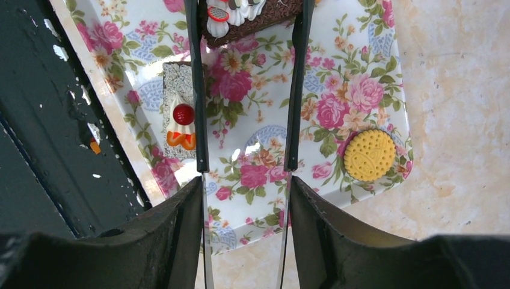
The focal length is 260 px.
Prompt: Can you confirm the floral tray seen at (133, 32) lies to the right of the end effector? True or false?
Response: false

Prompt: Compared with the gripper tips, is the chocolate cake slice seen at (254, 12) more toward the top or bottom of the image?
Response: top

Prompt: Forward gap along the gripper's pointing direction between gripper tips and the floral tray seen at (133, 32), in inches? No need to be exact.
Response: 4 in

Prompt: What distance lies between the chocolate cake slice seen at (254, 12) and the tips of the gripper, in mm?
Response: 102 mm

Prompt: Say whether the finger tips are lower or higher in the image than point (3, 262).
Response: higher

